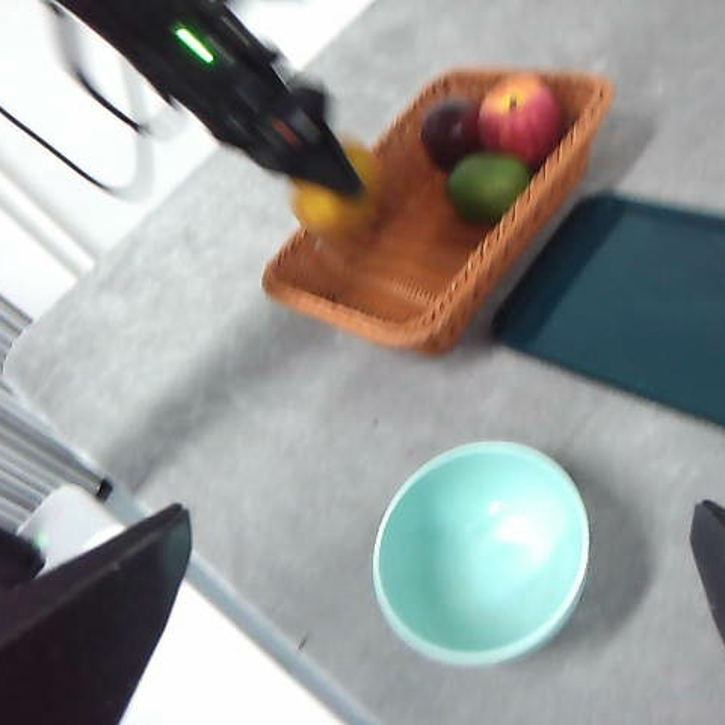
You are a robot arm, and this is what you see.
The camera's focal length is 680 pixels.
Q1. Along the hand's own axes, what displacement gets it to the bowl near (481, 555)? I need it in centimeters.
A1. right by 2.4cm, then down by 18.6cm, then forward by 23.7cm

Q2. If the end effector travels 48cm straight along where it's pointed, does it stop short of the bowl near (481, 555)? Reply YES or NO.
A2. NO

